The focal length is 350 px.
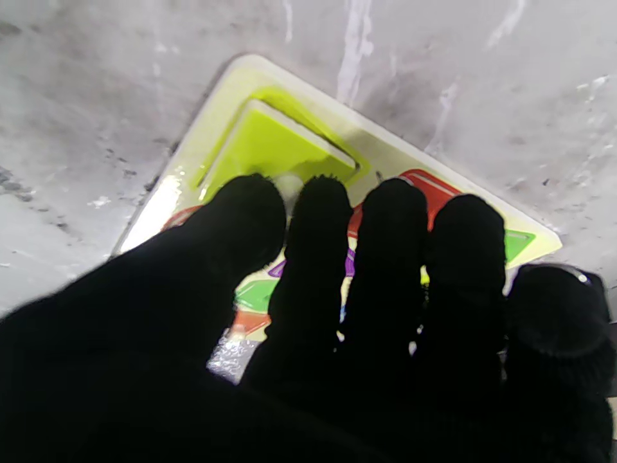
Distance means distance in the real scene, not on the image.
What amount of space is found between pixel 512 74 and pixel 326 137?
55 mm

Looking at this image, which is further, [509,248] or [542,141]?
[509,248]

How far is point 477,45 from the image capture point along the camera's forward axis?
0.09 meters

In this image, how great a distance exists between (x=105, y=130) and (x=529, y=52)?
120 millimetres

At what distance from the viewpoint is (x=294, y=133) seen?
0.10m

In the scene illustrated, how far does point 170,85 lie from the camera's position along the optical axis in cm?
9.4

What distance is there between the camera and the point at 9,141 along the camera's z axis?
0.11 metres

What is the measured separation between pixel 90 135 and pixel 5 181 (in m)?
0.04

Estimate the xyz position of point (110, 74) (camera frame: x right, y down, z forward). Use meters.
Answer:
(-0.049, -0.039, 0.091)

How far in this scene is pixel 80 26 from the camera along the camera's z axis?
81 millimetres

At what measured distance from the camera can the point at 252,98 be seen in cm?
9.5

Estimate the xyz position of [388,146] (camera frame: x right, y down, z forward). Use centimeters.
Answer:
(2.6, -2.8, 11.2)

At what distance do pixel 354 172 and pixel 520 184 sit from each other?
0.237 ft

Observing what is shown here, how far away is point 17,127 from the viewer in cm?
10.5

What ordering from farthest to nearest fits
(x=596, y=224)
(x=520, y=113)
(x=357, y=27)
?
1. (x=596, y=224)
2. (x=520, y=113)
3. (x=357, y=27)

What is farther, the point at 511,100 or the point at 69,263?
the point at 69,263

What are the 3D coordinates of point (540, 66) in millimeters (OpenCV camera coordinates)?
(64, -45, 90)

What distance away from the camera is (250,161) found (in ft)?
0.38

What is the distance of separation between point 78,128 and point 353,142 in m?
0.08

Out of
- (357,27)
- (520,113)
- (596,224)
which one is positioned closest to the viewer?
(357,27)

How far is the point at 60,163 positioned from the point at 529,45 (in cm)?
14.3

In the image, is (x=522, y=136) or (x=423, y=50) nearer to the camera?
(x=423, y=50)

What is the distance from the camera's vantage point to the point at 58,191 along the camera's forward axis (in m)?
0.13
